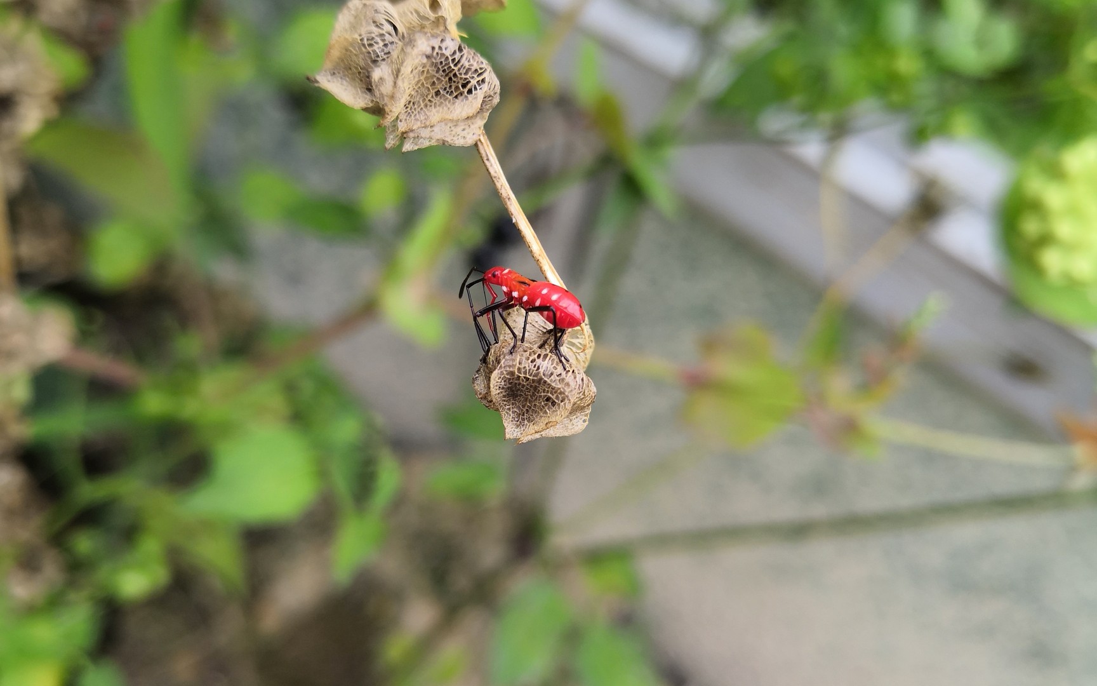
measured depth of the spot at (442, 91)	8.8 centimetres
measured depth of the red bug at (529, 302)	9.4 centimetres
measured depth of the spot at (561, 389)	9.1 centimetres
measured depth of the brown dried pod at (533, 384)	9.2 centimetres
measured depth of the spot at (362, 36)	8.5 centimetres
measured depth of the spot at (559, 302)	8.9 centimetres
